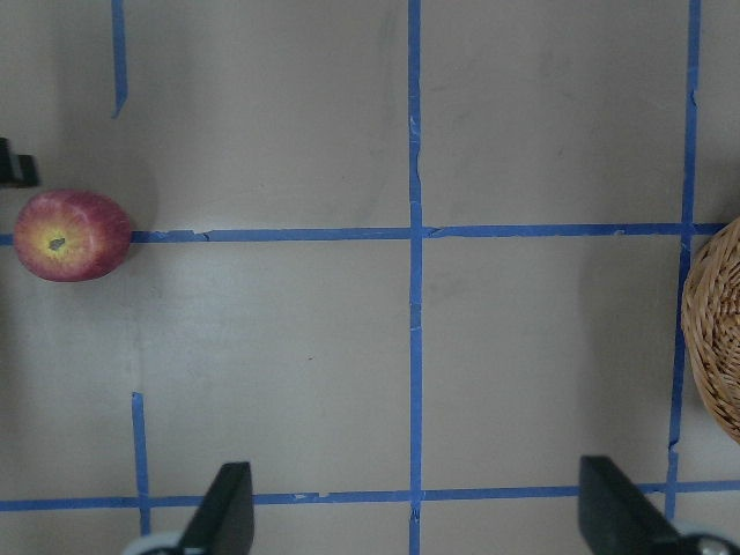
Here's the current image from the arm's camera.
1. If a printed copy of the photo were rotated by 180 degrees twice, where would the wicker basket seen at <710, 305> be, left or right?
Right.
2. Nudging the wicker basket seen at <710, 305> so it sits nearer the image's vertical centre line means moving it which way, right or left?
Left.
